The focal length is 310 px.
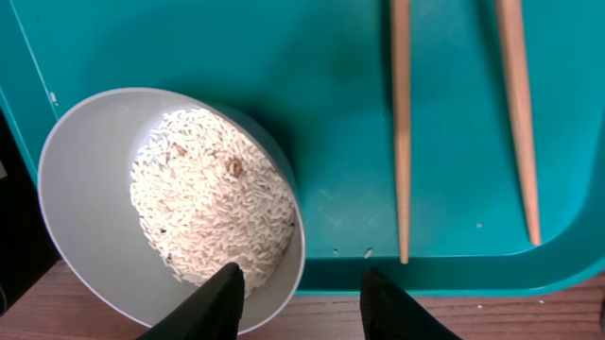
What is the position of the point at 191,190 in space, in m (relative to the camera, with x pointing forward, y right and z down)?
(0.160, -0.059, 0.010)

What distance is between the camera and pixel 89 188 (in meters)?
0.15

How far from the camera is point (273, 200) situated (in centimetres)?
15.4

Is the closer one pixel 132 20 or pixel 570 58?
pixel 570 58

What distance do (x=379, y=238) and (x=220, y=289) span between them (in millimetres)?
112

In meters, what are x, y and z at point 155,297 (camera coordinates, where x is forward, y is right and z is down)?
(0.162, -0.079, 0.067)

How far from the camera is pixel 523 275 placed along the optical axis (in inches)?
5.94

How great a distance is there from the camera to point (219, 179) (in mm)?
157

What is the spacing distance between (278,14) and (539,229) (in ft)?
0.53

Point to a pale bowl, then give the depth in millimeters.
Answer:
(86,189), 148 millimeters

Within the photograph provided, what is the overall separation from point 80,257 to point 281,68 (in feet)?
0.43

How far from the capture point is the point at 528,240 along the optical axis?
0.15 metres

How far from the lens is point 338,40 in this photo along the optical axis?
0.14m

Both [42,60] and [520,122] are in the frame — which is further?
[42,60]

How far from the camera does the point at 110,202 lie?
16.1cm

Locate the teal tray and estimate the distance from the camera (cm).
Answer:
(330, 86), 14.3 cm

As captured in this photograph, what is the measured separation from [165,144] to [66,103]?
63 mm

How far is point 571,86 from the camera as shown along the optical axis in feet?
0.42

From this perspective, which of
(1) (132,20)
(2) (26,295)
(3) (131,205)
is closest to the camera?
(1) (132,20)
